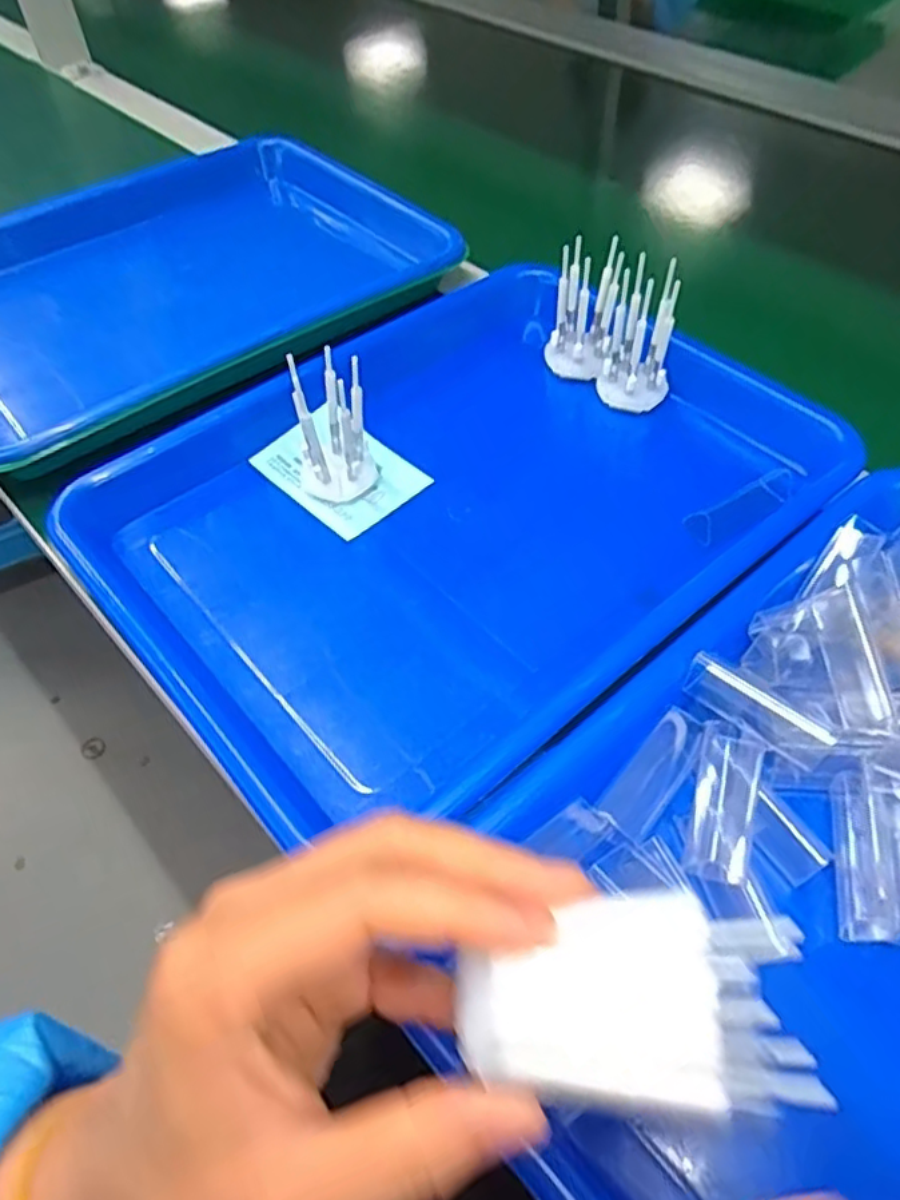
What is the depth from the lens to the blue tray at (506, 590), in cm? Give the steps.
Edges: (272, 839), (831, 412)
Actual size across the view: about 35.2 cm
Size in the image = sqrt((831 - 272)^2 + (839 - 412)^2) = 703 px
Focal length: about 770 px
Depth = focal length * actual size / size in the image = 770 * 35.2 / 703 = 38.6 cm
